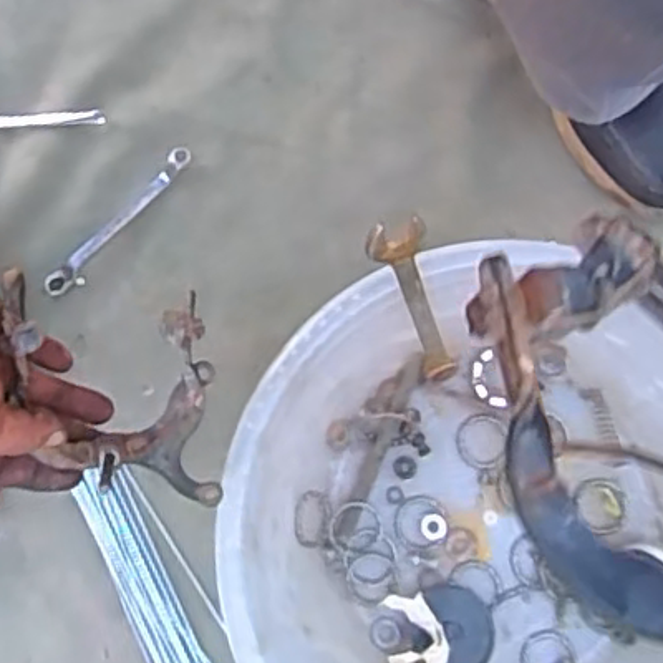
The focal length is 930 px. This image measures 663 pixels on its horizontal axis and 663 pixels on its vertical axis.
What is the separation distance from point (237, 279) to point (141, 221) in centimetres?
8.3

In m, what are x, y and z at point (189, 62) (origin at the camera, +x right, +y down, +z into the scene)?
(-0.107, -0.203, 0.673)

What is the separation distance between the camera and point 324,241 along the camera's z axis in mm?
685

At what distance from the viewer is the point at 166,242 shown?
26.56 inches

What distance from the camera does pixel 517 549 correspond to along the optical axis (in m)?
0.658

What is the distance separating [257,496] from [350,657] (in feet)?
0.458

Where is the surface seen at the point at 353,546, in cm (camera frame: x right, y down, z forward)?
(1.4, 14.0, 65.0)

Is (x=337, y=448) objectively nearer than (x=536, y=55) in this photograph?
No

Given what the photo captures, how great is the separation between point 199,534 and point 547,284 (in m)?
0.490

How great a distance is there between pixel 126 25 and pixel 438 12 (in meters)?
0.237

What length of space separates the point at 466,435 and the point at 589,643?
151 millimetres

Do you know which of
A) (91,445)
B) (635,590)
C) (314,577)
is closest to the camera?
(635,590)

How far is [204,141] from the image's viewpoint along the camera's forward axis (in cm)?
67.3

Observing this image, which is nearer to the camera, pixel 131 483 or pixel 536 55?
pixel 536 55

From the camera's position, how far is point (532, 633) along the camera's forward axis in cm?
65.0

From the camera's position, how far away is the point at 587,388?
2.179 ft

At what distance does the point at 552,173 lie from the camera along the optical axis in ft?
2.176

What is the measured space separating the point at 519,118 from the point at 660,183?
0.108 m

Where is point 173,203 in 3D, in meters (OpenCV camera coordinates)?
(-0.117, -0.096, 0.673)

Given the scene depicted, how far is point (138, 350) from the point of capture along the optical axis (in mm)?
667

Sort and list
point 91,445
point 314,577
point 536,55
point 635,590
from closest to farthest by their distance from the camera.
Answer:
point 635,590
point 91,445
point 536,55
point 314,577

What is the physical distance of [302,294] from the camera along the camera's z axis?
2.240ft
